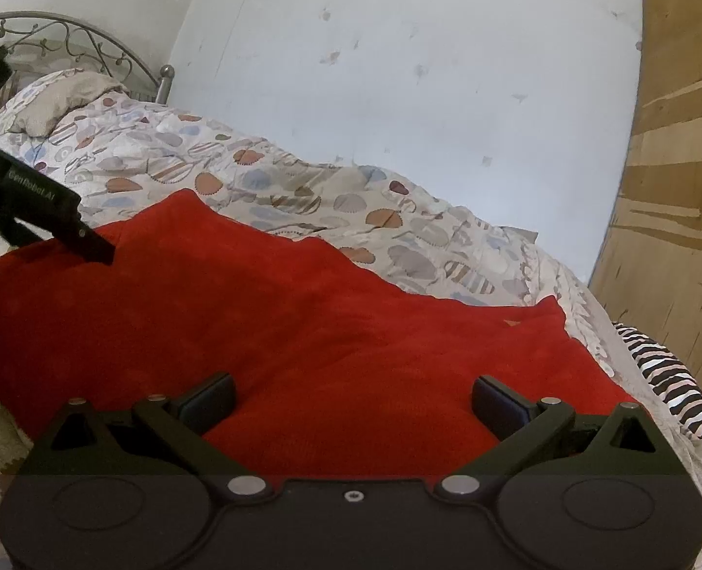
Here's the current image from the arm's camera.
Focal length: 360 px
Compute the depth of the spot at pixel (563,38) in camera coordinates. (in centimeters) 115.3 cm
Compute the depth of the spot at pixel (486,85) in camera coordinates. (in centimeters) 130.8 cm
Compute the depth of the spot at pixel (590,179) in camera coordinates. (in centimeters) 126.9 cm
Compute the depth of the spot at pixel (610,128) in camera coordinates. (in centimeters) 119.1 cm
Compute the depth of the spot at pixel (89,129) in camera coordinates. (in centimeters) 63.7 cm
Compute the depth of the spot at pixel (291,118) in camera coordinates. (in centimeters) 154.0 cm
